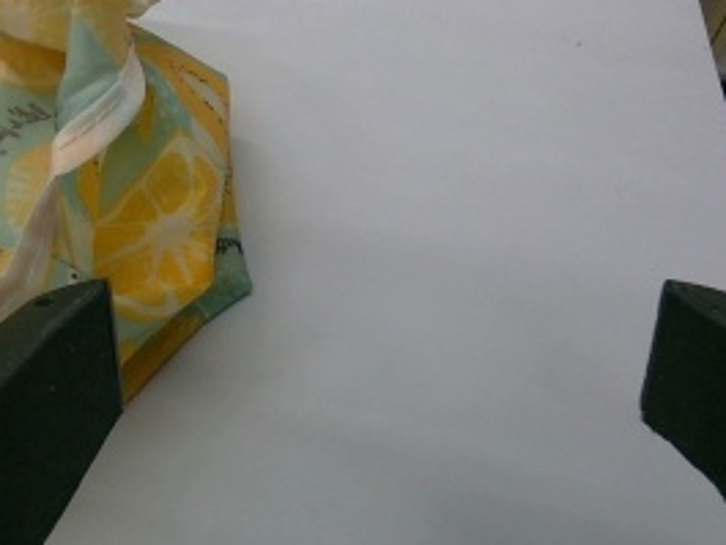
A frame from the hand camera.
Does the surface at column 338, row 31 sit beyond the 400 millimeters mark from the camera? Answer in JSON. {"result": false}
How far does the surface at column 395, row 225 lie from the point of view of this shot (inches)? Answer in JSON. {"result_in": 7.7}
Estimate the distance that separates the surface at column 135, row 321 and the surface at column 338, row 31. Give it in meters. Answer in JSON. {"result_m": 0.191}
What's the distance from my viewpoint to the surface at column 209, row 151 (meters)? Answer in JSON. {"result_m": 0.144}
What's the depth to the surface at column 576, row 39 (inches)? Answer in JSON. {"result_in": 10.6}
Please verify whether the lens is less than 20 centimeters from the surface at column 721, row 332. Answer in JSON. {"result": true}
